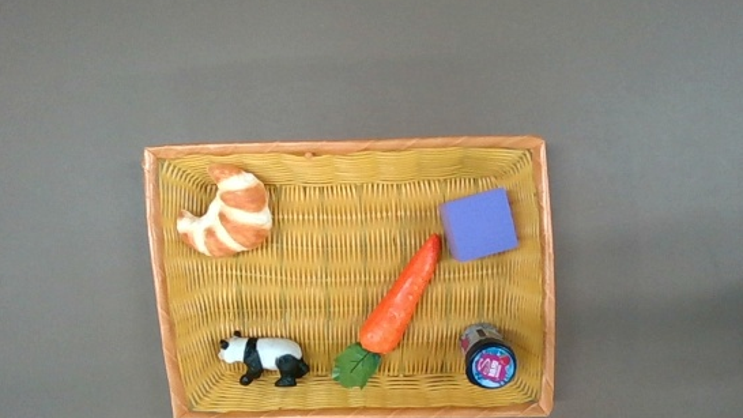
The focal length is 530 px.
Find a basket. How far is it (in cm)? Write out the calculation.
Pixel: (354, 204)
Opposite edges: (156, 286), (553, 275)
Span in pixels = sqrt((553 - 156)^2 + (286 - 275)^2) = 397 px
True span: about 40.0 cm
Depth = focal length * true span / span in pixels = 530 * 40.0 / 397 = 53.4 cm
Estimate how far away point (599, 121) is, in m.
0.570
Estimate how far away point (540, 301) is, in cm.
53.1
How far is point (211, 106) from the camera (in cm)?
56.8
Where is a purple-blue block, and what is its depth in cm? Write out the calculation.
Pixel: (478, 221)
Opposite edges: (445, 235), (512, 216)
Span in pixels = sqrt((512 - 445)^2 + (235 - 216)^2) = 70 px
True span: about 6.8 cm
Depth = focal length * true span / span in pixels = 530 * 6.8 / 70 = 51.5 cm
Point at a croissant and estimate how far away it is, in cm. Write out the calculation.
Pixel: (236, 222)
Opposite edges: (204, 253), (254, 175)
Span in pixels = sqrt((254 - 204)^2 + (253 - 175)^2) = 93 px
True span: about 9.6 cm
Depth = focal length * true span / span in pixels = 530 * 9.6 / 93 = 54.7 cm
